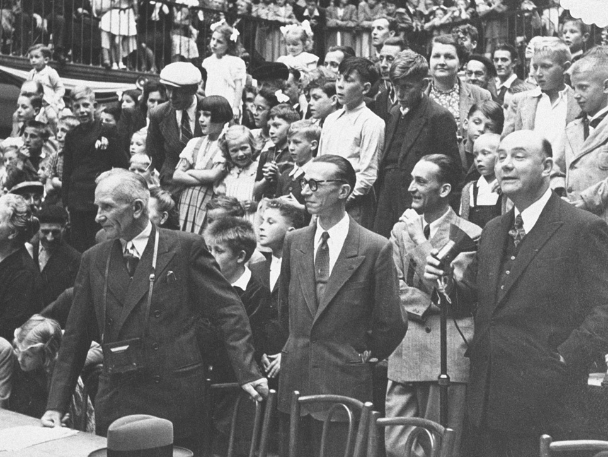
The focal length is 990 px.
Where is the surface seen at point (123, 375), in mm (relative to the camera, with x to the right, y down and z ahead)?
(-759, 620, 4203)

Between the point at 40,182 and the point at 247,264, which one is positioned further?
the point at 40,182

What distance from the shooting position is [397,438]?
14.7 feet

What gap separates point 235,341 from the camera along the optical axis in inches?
168

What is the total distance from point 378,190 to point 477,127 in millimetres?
726

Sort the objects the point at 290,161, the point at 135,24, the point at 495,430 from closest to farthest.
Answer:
the point at 495,430 < the point at 290,161 < the point at 135,24

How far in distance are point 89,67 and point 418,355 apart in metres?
9.98

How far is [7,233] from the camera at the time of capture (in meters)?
7.03

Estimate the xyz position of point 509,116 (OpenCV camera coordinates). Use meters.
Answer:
(1.27, -0.69, 6.12)

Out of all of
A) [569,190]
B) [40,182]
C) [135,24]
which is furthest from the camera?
[135,24]

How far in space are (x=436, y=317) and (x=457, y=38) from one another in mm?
5751

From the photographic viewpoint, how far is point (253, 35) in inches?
544

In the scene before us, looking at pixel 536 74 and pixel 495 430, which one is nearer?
pixel 495 430

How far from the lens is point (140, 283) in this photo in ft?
13.9

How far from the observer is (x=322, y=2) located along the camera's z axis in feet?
48.2

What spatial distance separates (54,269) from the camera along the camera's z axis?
704 cm

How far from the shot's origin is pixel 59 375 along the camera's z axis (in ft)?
13.7

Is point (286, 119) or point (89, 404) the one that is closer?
point (89, 404)

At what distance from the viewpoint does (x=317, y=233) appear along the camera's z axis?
177 inches

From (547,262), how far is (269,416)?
125cm

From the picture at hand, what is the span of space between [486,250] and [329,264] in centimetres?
72

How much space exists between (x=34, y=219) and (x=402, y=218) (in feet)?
14.6

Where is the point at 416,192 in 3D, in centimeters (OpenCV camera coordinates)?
(55, -17, 479)
